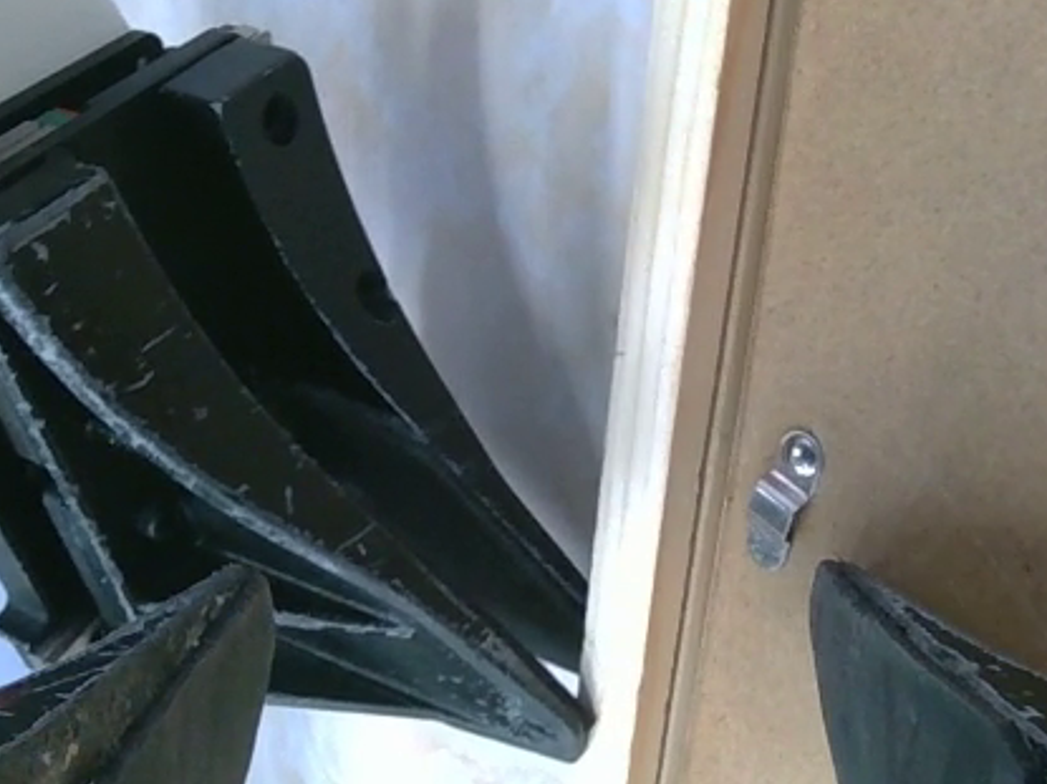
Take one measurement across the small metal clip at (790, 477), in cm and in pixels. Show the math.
Actual size ≈ 2.2 cm
Endpoints: (754, 560), (810, 431)
Size in the image = √((810 - 754)² + (560 - 431)²) = 141 px
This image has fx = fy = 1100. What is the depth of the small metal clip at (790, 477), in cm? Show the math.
Distance = focal length × actual size / size in the image = 1100 × 2.2 / 141 = 17.2 cm
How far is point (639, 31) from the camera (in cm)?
17.4
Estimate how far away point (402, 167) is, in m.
0.239
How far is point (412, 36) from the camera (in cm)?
22.7
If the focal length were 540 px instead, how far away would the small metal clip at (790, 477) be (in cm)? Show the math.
Distance = focal length × actual size / size in the image = 540 × 2.2 / 141 = 8.4 cm
